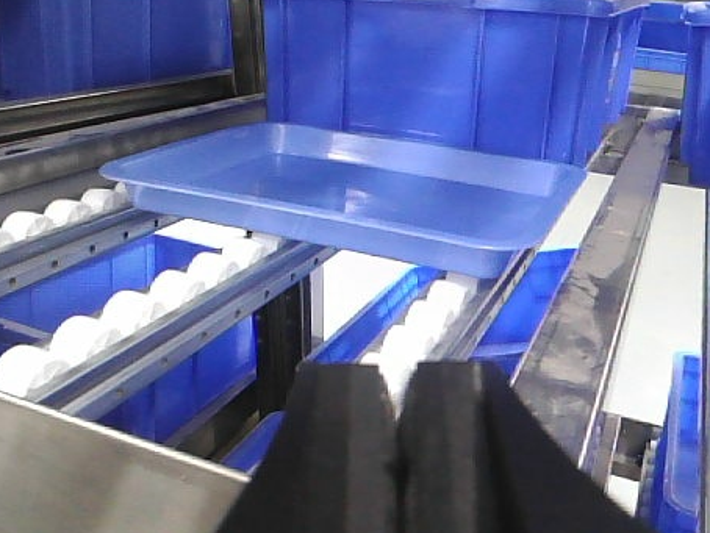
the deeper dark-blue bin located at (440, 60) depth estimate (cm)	70
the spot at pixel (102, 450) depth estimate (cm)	29
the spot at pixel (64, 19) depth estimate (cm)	84
